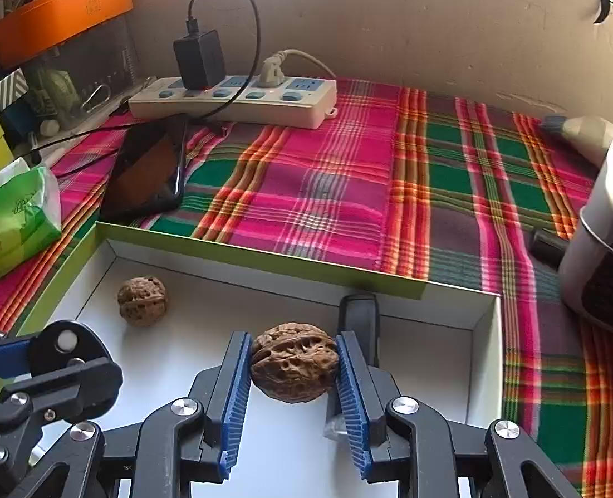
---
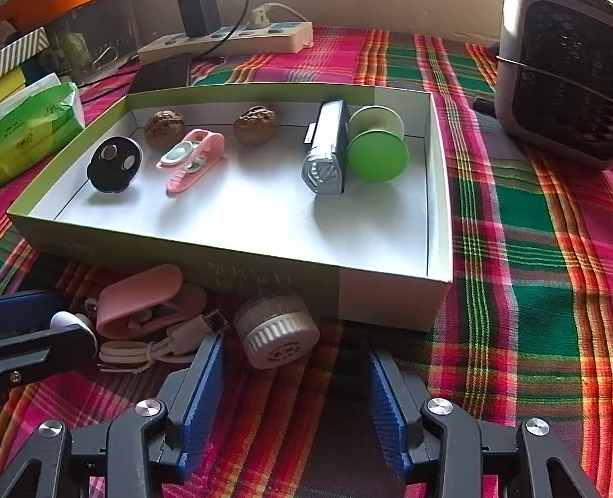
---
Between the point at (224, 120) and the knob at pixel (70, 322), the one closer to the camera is the knob at pixel (70, 322).
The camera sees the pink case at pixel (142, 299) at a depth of 4.8 inches.
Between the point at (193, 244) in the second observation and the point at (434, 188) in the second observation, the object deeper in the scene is the point at (434, 188) in the second observation.
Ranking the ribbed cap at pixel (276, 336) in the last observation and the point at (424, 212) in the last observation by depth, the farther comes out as the point at (424, 212) in the last observation.
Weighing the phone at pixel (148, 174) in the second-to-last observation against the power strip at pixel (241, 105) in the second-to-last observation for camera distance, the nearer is the phone.
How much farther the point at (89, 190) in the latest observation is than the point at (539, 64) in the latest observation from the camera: 1.9 inches.
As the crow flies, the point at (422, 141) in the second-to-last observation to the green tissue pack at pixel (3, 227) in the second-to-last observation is 15.1 inches.
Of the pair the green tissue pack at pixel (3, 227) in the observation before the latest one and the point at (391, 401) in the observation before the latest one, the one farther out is the green tissue pack at pixel (3, 227) in the observation before the latest one.
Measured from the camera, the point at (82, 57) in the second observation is 16.5 inches away.
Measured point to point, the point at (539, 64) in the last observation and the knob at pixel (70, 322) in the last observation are 12.0 inches apart.
